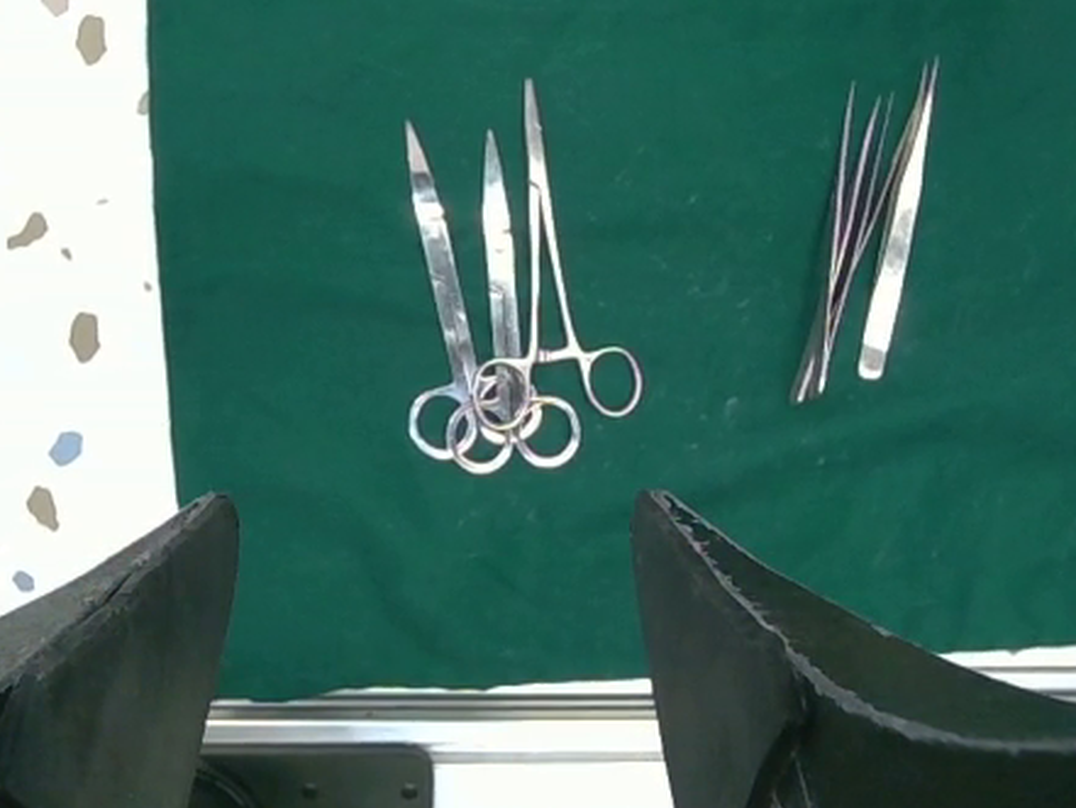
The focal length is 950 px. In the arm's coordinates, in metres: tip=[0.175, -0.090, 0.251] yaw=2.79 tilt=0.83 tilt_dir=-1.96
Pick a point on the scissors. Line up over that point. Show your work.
Scissors: pixel (540, 206)
Going straight down, the gripper lands at: (436, 401)
Error right in the picture ≈ 0.042 m
Error up in the picture ≈ 0.080 m
Picture right, in the arm's axes = (cos(yaw), sin(yaw)) = (cos(2.79), sin(2.79)) = (-0.939, 0.344)
Picture up, in the arm's axes = (-sin(yaw), cos(yaw)) = (-0.344, -0.939)
Move = error right × picture right + error up × picture up = 0.042 × (-0.939, 0.344) + 0.080 × (-0.344, -0.939) = (-0.067, -0.061) m
Goal = tip + move = (0.175, -0.090) + (-0.067, -0.061) = (0.108, -0.151) m
Length of the move = √((-0.067)² + (-0.061)²) = 0.091 m
Already lined up (within 0.02 m)? 0.091 ≥ 0.02, so no
